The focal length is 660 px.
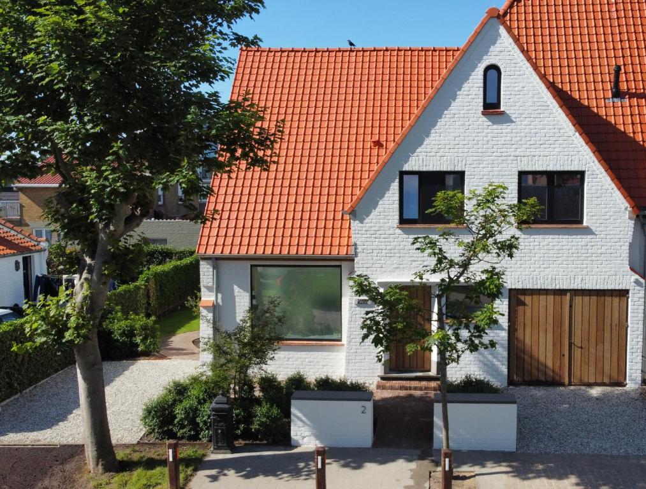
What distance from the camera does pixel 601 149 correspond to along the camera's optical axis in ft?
50.6

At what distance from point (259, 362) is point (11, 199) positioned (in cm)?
4448

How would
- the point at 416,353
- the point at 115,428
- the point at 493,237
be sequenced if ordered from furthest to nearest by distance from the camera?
the point at 416,353
the point at 115,428
the point at 493,237

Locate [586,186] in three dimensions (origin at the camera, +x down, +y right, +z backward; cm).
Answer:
(-126, 569, -1425)

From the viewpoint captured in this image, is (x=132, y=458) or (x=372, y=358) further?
(x=372, y=358)

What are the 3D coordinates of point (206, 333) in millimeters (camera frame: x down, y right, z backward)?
(2108, -2746, -15516)

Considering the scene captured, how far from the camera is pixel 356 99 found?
1788 cm

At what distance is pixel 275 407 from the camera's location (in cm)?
1216

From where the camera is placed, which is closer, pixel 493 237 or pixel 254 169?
pixel 493 237

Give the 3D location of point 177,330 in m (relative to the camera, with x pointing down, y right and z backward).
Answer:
(2.88, -4.88, -22.16)

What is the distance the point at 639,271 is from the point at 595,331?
65.3 inches

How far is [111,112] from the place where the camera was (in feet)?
31.9

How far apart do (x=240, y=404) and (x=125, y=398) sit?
3789mm

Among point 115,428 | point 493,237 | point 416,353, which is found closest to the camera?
point 493,237

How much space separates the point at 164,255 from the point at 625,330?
2179cm

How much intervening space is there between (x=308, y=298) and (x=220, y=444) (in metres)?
4.83

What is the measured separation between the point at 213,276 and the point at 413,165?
17.5 feet

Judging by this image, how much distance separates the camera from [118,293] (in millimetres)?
20188

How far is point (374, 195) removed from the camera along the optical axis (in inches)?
579

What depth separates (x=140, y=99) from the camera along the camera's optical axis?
33.3 ft

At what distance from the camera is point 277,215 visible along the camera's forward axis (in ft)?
52.2

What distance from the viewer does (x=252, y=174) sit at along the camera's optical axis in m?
16.7

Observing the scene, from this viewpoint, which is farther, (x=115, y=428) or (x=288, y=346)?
(x=288, y=346)
